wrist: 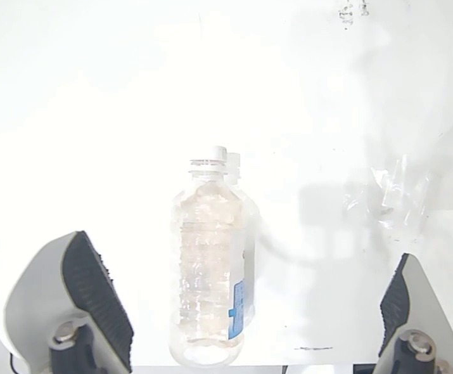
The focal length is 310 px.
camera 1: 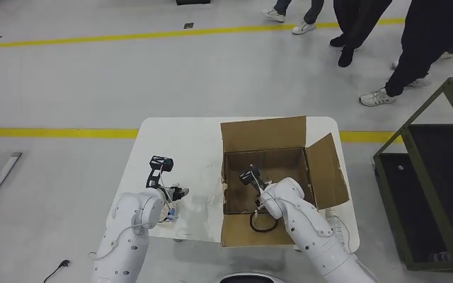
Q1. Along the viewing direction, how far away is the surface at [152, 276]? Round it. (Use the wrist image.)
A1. 30 centimeters from the camera.

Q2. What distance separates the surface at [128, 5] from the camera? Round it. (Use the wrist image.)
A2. The surface at [128, 5] sits about 30 centimeters away.

